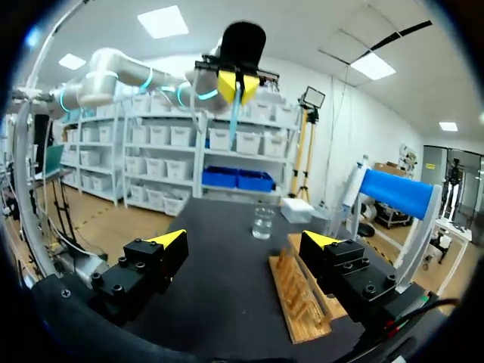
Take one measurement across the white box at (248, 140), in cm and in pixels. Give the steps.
True size ≈ 24.2 cm
Edges: (247, 153), (249, 132)
Size in pixels = √((249 - 247)² + (153 - 132)²) = 21 px
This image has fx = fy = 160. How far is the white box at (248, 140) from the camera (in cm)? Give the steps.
Depth = focal length · true size / size in pixels = 160 · 24.2 / 21 = 184.4 cm
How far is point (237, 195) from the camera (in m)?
2.25
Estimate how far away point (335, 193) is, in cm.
259.5
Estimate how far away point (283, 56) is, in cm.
201.9
